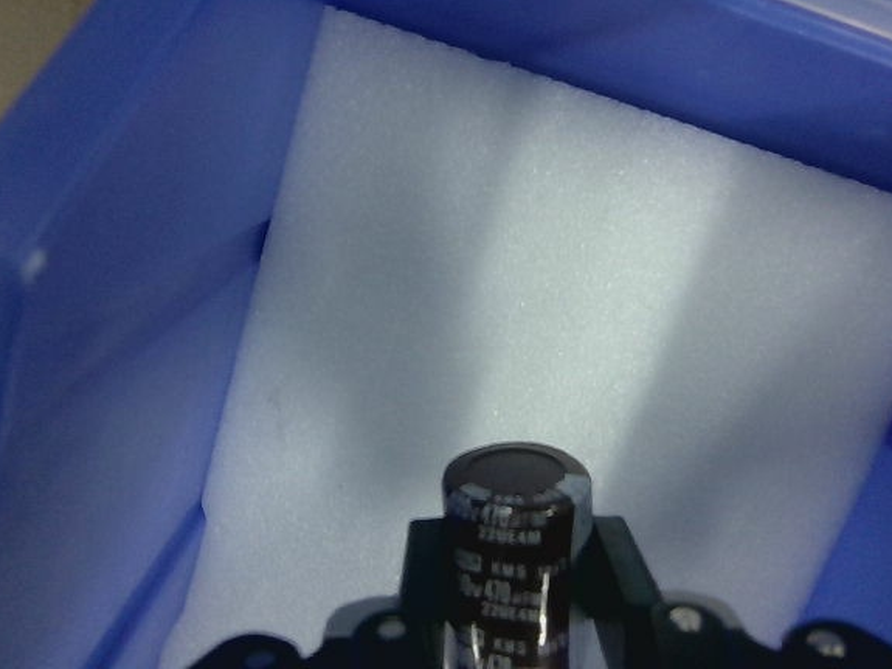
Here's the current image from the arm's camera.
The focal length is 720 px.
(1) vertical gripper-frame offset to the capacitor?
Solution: 22 mm up
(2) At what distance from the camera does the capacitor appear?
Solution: 129 mm
